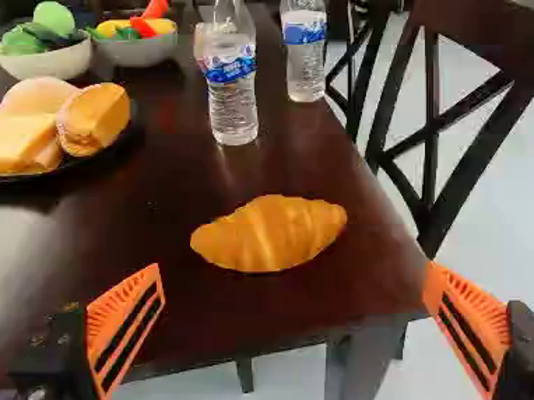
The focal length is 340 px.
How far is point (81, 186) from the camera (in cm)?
39.5
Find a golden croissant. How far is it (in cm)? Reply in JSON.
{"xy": [269, 234], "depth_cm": 28.4}
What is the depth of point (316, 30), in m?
0.495
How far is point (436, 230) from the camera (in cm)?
62.5
